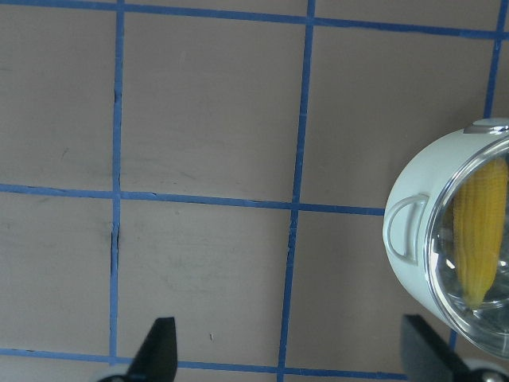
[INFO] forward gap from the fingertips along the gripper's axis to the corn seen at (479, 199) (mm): 244
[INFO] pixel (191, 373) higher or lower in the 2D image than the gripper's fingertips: lower
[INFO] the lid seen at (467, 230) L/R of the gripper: right
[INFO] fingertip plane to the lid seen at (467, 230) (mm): 257
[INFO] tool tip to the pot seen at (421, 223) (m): 0.26
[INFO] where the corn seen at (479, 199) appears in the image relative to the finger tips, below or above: above
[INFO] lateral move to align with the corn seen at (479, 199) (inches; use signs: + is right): 9
